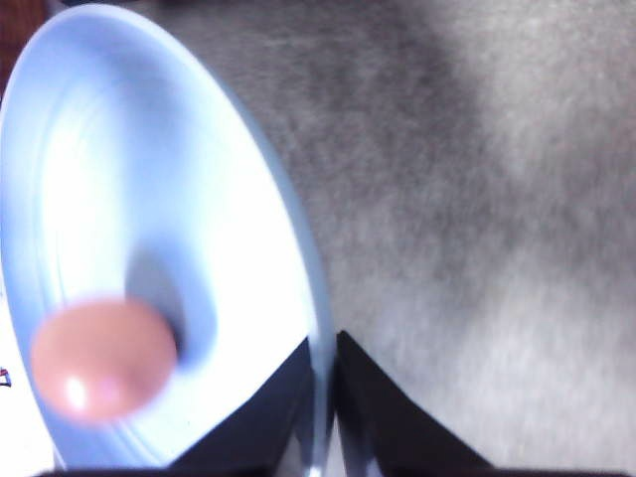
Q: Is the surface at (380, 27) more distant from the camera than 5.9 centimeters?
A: yes
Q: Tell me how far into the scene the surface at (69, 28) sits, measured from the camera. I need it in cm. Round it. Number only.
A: 14
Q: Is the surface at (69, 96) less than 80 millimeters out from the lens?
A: no
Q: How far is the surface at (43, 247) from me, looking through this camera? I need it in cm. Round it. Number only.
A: 21
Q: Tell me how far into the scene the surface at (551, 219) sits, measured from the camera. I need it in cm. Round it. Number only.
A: 13
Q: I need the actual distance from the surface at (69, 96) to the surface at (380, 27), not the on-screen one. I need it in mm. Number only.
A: 117
